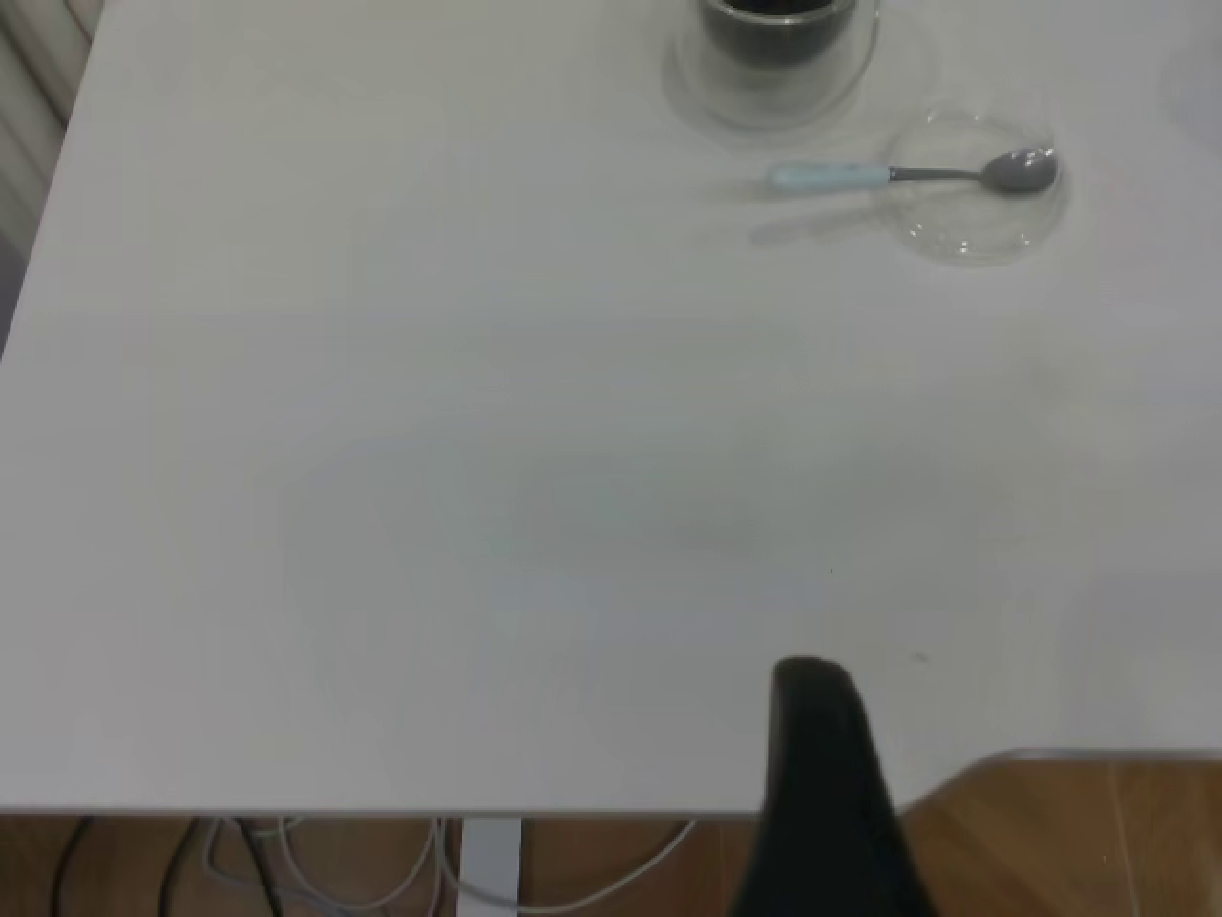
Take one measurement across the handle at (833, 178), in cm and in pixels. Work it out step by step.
Actual size: about 5.9 cm
Opposite edges: (766, 178), (890, 178)
Size in the image = 890 - 766 = 124 px
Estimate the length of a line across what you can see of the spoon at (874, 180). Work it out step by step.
Actual size: about 13.4 cm
Opposite edges: (770, 187), (1058, 169)
Size in the image = sqrt((1058 - 770)^2 + (187 - 169)^2) = 289 px
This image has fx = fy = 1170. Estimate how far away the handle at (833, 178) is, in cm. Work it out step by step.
Distance from the camera = focal length * actual size / size in the image = 1170 * 5.9 / 124 = 55.7 cm
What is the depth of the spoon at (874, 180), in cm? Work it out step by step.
Distance from the camera = focal length * actual size / size in the image = 1170 * 13.4 / 289 = 54.2 cm
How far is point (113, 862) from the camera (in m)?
1.16
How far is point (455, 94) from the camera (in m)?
0.60
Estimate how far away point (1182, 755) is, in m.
0.44
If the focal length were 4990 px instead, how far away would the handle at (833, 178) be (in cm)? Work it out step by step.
Distance from the camera = focal length * actual size / size in the image = 4990 * 5.9 / 124 = 237.4 cm
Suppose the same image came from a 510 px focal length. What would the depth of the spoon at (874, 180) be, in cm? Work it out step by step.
Distance from the camera = focal length * actual size / size in the image = 510 * 13.4 / 289 = 23.6 cm
